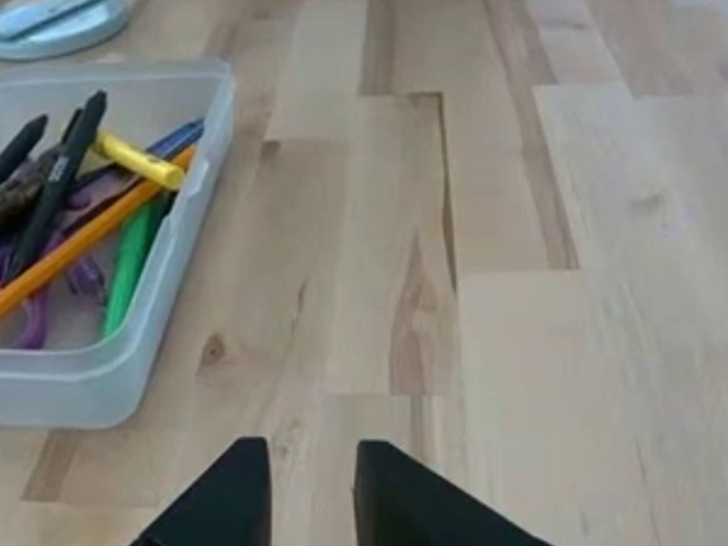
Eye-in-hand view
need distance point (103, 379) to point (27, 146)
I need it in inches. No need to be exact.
Around 7 in
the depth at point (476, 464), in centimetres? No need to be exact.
Around 23 cm
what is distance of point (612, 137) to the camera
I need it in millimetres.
Around 374 mm
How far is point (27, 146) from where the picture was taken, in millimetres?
Around 353 mm
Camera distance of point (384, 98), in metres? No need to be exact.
Around 0.42 m
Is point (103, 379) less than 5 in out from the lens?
No
